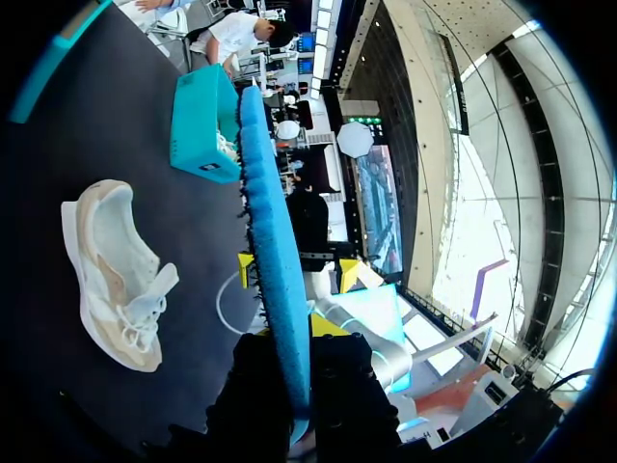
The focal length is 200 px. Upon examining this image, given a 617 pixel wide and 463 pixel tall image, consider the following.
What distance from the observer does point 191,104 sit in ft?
1.27

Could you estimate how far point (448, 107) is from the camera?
3.58m

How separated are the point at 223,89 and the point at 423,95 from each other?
5994 mm

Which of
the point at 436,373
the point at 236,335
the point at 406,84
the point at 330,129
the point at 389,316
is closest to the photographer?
the point at 236,335

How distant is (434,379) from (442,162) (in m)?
5.27

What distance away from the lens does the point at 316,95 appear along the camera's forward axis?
6624mm

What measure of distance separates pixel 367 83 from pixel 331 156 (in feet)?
11.44

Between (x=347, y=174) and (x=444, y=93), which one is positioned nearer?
(x=444, y=93)

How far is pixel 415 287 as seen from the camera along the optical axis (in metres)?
5.77

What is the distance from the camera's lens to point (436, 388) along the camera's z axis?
167.3cm

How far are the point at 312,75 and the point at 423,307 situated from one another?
8751mm

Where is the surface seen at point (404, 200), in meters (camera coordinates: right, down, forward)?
(3.151, -1.162, 5.961)

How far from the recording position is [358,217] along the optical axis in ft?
22.82

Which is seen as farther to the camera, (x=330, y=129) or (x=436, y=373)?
(x=330, y=129)

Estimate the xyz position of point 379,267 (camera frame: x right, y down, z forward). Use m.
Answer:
(2.524, 1.084, 6.695)

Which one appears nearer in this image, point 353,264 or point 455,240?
point 353,264

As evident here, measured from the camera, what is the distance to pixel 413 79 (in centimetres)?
386.8

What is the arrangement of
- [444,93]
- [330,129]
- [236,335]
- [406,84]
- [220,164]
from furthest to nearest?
[330,129] > [406,84] > [444,93] > [236,335] > [220,164]

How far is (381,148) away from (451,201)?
315.7 cm

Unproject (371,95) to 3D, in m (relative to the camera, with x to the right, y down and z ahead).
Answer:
(2.489, -5.386, 6.131)

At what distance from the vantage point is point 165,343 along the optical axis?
0.30 m

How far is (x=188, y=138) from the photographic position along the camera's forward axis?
0.40m

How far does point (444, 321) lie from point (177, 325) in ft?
18.55
